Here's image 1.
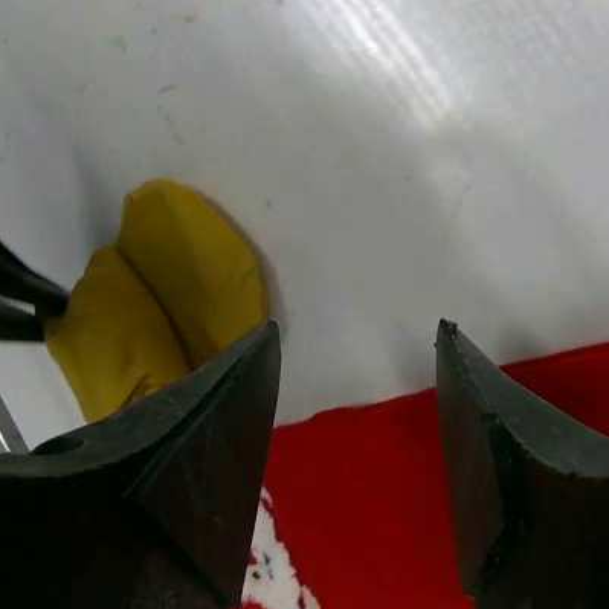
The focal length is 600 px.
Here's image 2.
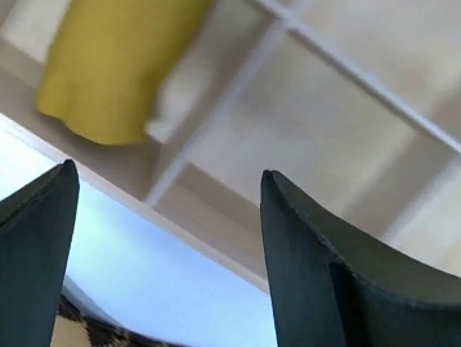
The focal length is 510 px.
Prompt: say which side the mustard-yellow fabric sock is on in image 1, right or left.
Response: left

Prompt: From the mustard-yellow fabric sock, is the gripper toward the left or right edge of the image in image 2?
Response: right

